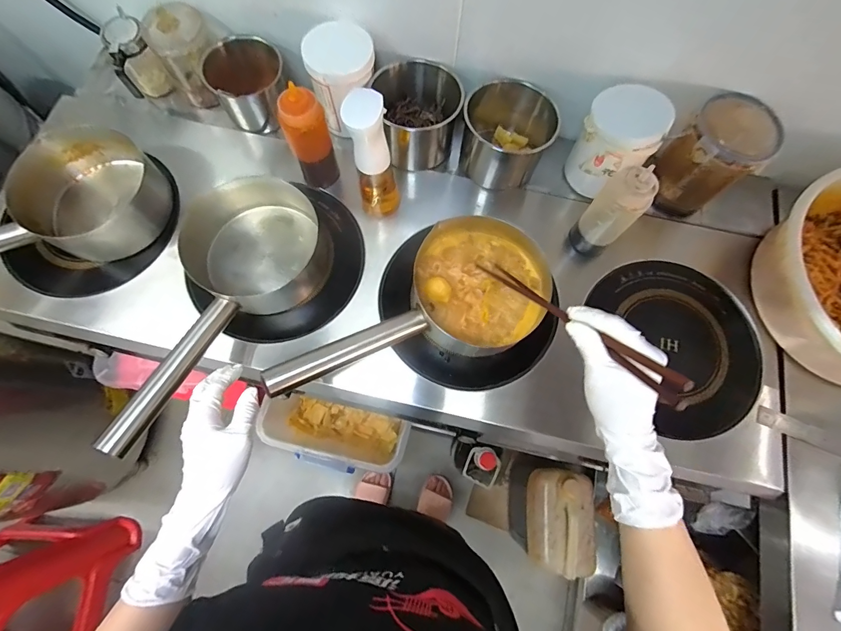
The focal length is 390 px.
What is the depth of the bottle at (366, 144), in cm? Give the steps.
Edges: (357, 87), (382, 217)
Physical size ≈ 20.0 cm
Apparent size = sqrt((382 - 357)^2 + (217 - 87)^2) = 132 px
Depth = focal length * physical size / apparent size = 390 * 20.0 / 132 = 59.1 cm
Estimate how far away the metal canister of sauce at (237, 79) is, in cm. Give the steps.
Edges: (247, 35), (247, 132)
Physical size ≈ 17.6 cm
Apparent size = 132 - 35 = 97 px
Depth = focal length * physical size / apparent size = 390 * 17.6 / 97 = 70.8 cm
